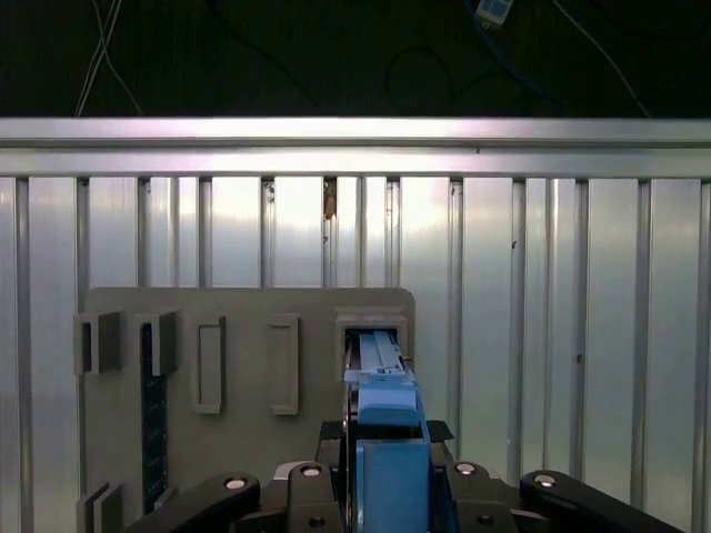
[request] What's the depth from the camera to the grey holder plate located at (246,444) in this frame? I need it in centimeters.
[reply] about 27.3 cm
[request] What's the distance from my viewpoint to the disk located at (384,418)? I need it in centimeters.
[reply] about 12.8 cm
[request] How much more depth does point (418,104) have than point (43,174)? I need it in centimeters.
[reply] about 81.9 cm
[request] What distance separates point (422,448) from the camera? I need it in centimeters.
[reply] about 12.2 cm
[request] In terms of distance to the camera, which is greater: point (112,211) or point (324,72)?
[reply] point (324,72)
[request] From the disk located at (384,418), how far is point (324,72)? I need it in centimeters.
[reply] about 112.0 cm
